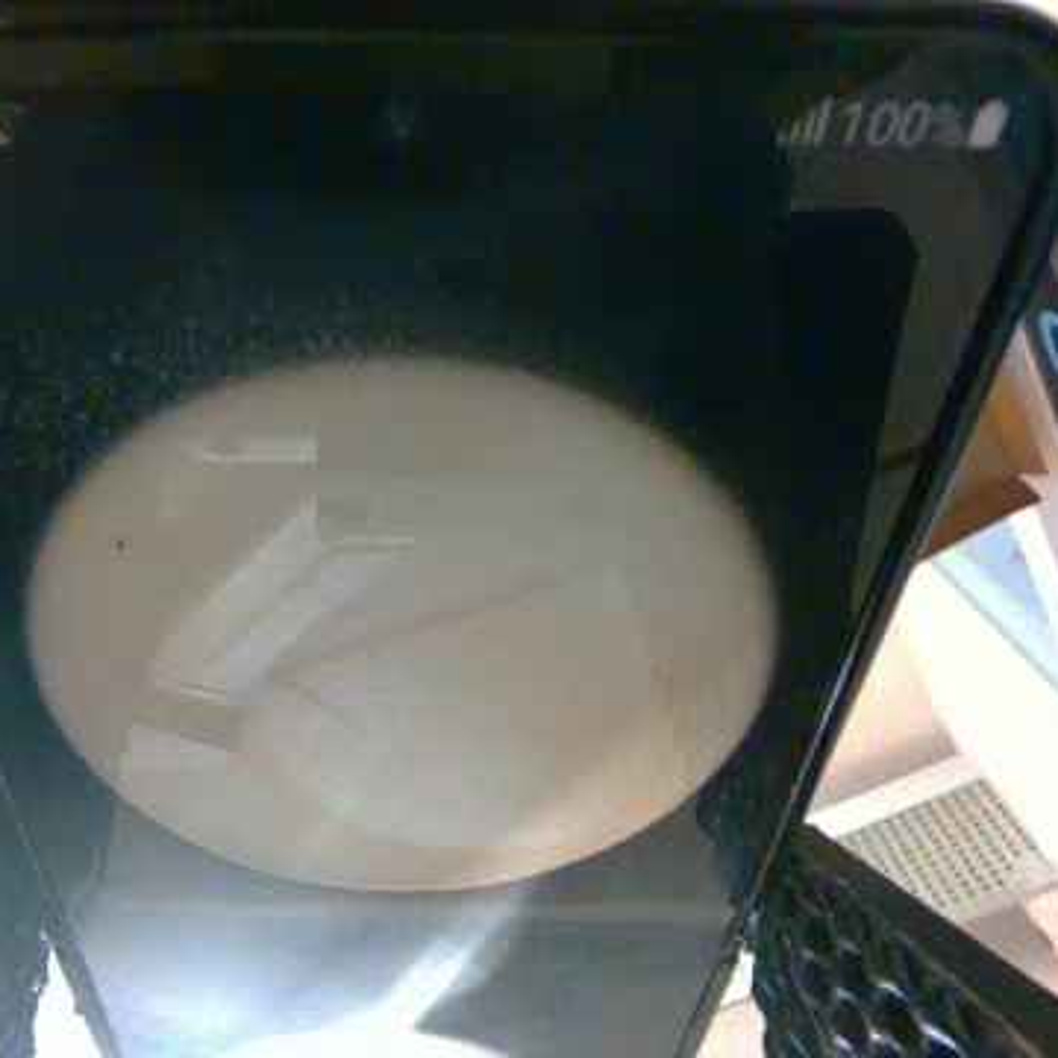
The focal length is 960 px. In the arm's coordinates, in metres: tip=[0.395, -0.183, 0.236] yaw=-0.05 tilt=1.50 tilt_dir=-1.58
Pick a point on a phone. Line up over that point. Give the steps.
Phone: pixel (409, 671)
Spot straight below the gripper: (405, 867)
Error right in the image ~ 0.016 m
Error up in the image ~ 0.010 m
Image right, in the arm's axes = (cos(yaw), sin(yaw)) = (cos(-0.05), sin(-0.05)) = (0.999, -0.050)
Image up, in the arm's axes = (-sin(yaw), cos(yaw)) = (0.050, 0.999)
Move = error right * image right + error up * image up = 0.016 * (0.999, -0.050) + 0.010 * (0.050, 0.999) = (0.016, 0.009) m
New position = tip + move = (0.395, -0.183) + (0.016, 0.009) = (0.411, -0.174) m
Distance to move = sqrt(0.016**2 + 0.009**2) = 0.018 m
Lined up to begin with (within 0.02 m)? 0.018 < 0.02, so yes
